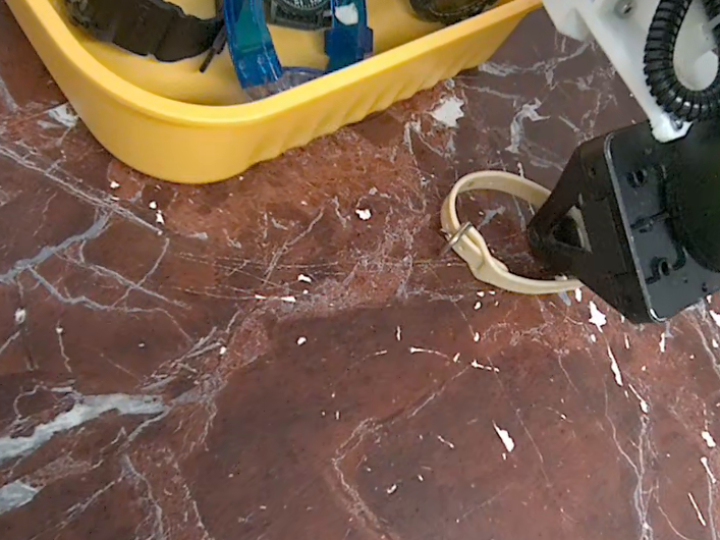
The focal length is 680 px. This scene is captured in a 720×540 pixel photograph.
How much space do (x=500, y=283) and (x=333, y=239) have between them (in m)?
0.081

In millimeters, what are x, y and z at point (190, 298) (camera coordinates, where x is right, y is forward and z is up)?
(-63, 277, -11)

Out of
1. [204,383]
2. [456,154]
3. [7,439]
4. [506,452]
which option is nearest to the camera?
[7,439]

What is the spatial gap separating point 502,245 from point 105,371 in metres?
0.181

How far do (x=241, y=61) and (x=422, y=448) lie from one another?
0.163 metres

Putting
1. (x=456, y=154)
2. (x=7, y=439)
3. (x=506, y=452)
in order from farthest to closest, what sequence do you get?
(x=456, y=154)
(x=506, y=452)
(x=7, y=439)

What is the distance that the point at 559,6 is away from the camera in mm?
271

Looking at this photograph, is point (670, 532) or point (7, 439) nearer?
point (7, 439)

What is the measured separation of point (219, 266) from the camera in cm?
28.5

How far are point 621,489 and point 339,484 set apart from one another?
0.134 metres

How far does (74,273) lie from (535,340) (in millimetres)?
195

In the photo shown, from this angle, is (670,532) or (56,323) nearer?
(56,323)

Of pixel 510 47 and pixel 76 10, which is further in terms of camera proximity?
pixel 510 47

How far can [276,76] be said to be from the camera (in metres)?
0.281

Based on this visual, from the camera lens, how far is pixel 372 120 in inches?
13.20

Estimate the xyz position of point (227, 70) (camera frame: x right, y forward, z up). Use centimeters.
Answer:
(-5.5, 31.4, 8.1)

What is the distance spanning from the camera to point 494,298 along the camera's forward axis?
318mm

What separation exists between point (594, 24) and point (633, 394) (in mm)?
166

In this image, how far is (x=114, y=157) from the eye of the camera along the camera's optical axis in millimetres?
289

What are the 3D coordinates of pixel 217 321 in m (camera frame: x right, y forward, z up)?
(-0.053, 0.276, -0.019)

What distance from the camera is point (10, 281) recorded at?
0.856 feet

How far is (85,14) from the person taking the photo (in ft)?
0.922

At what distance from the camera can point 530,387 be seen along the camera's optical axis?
30.6cm
